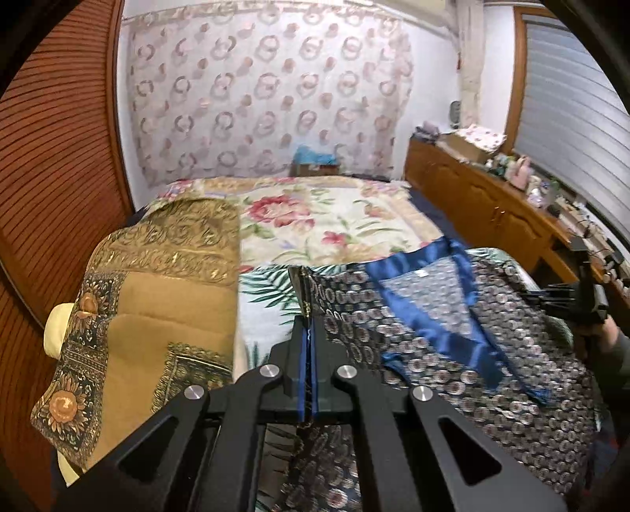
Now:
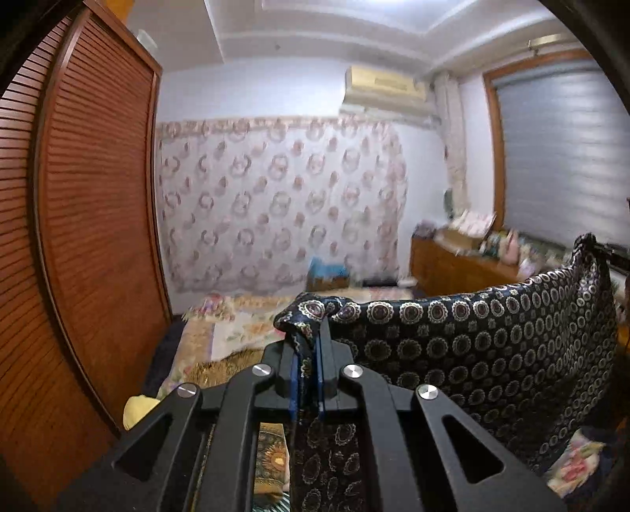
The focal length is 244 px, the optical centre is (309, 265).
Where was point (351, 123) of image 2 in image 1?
[357, 13]
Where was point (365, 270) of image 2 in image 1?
[356, 163]
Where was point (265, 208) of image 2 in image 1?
[249, 90]
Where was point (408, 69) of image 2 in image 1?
out of view
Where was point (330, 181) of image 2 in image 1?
[326, 66]
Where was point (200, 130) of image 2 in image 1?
[180, 15]
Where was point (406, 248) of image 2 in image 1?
[403, 149]
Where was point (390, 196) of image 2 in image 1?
[392, 91]
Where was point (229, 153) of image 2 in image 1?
[212, 34]
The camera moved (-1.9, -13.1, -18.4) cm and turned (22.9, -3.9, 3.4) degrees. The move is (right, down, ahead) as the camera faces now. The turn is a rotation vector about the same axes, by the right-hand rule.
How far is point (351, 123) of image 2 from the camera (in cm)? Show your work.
In image 1: (357, 13)
Lens distortion: too large to triangulate
Depth ≈ 193.9 cm
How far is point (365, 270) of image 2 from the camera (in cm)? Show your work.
In image 1: (356, 163)
Lens distortion: too large to triangulate
Depth ≈ 232.9 cm
